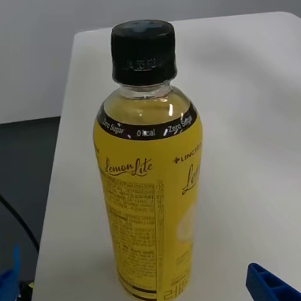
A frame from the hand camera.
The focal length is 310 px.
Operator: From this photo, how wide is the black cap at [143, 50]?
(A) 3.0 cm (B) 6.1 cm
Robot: A
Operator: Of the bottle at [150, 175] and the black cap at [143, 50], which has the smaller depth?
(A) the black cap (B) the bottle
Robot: A
